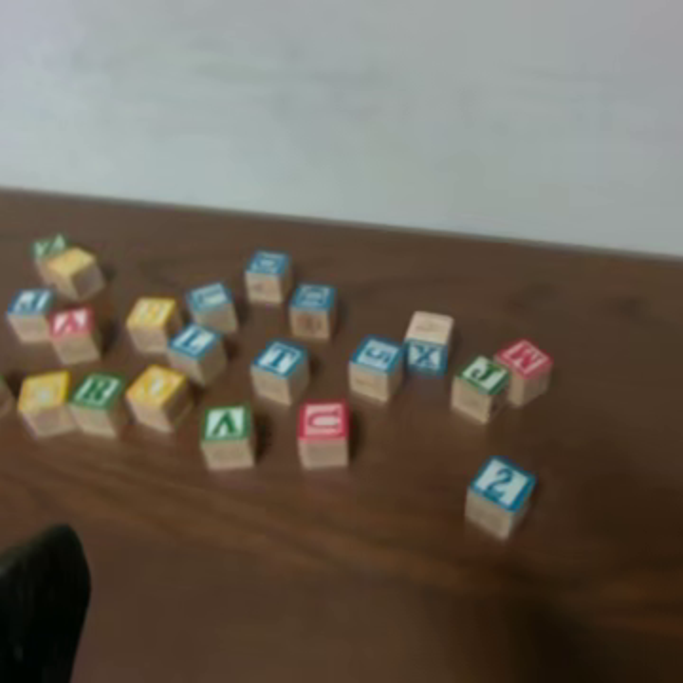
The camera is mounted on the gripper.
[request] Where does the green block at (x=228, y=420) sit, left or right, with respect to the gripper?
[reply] Left
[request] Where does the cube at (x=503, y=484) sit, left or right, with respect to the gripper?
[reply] Right
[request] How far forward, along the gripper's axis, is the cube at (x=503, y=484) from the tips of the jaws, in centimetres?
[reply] 21.9 cm
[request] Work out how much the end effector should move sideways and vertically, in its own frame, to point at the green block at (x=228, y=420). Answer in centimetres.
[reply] Left: 9.9 cm and down: 14.1 cm
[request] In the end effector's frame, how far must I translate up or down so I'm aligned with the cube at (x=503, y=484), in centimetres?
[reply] Down: 15.5 cm
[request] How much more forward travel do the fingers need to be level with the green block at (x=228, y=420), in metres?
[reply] 0.265 m
